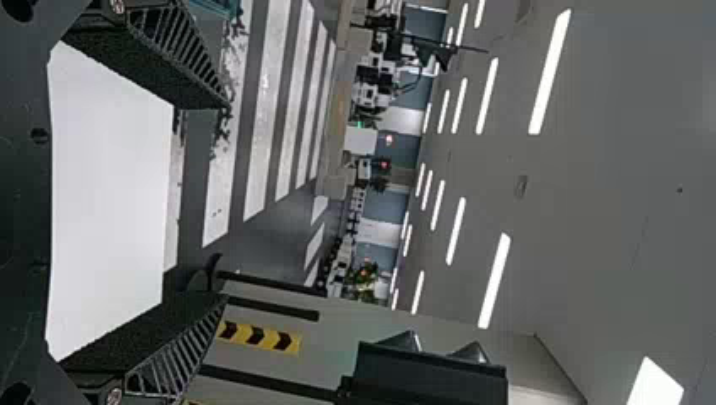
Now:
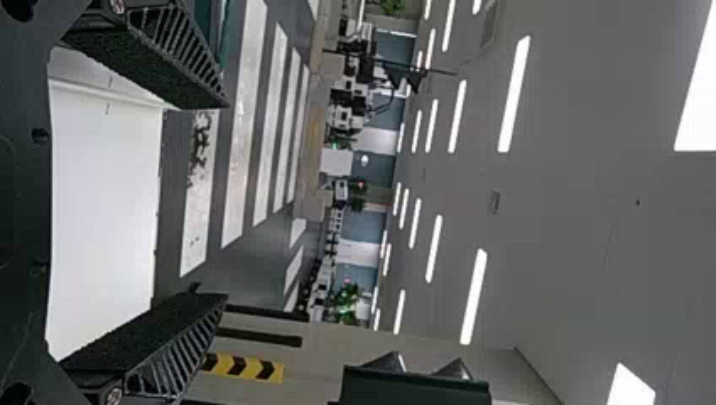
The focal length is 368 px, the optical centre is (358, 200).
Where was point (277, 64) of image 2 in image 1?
[303, 37]
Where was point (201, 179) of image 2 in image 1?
[224, 152]
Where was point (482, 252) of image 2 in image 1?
[505, 237]
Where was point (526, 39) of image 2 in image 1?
[566, 13]
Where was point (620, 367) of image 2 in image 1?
[647, 360]
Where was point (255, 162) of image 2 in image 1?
[279, 138]
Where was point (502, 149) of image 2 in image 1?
[533, 131]
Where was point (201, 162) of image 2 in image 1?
[225, 135]
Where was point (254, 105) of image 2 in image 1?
[278, 78]
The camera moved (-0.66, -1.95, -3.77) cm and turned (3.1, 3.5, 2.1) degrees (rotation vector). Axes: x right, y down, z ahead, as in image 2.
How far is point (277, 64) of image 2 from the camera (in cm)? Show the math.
In image 1: (303, 37)
Lens distortion: small
With the camera's turn undone = (303, 37) rotated by (-3.1, -3.5, -2.1) degrees = (276, 61)
Shift in y = 61 - 64 = -3 px, too small to triangulate
Depth by eye ≈ 413.4 cm
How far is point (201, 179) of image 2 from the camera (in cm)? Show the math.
In image 1: (224, 152)
Lens distortion: small
With the camera's turn undone = (224, 152) rotated by (-3.1, -3.5, -2.1) degrees = (197, 177)
Shift in x = 197 - 201 = -4 px, too small to triangulate
Depth by eye ≈ 261.7 cm
